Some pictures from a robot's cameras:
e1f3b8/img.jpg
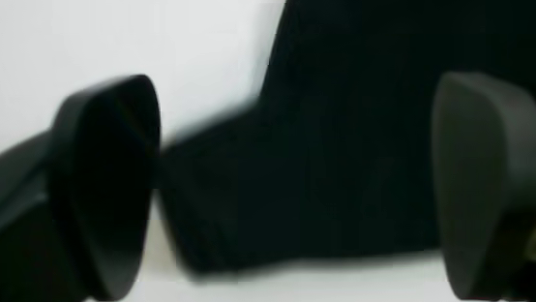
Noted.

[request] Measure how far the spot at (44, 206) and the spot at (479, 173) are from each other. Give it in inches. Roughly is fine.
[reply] Close to 3 in.
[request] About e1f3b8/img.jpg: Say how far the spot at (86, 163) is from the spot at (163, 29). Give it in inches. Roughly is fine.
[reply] Close to 6 in.
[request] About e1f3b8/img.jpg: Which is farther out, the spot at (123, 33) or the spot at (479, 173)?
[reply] The spot at (123, 33) is further away.
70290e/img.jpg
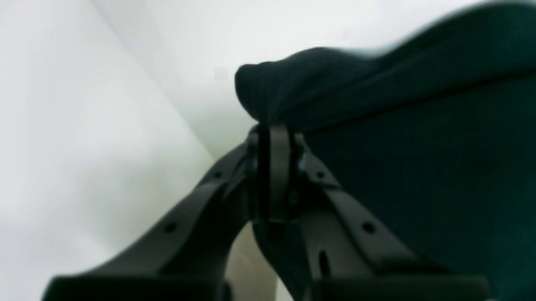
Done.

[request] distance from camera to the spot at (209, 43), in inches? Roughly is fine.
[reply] Roughly 21 in.
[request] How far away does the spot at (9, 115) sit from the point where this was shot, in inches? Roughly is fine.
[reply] Somewhere near 13 in.
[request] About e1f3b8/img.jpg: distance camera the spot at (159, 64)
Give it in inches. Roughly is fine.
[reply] That's 9 in.
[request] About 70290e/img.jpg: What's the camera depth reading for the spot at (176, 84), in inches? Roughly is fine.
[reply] Somewhere near 23 in.
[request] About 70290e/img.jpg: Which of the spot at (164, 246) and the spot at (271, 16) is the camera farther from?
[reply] The spot at (271, 16) sits farther back.
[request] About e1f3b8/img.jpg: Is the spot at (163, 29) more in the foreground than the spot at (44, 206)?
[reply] No.
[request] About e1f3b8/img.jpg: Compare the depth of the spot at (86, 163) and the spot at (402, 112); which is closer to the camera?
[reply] Closer: the spot at (86, 163)
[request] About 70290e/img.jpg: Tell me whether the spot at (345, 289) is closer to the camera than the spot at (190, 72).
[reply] Yes.
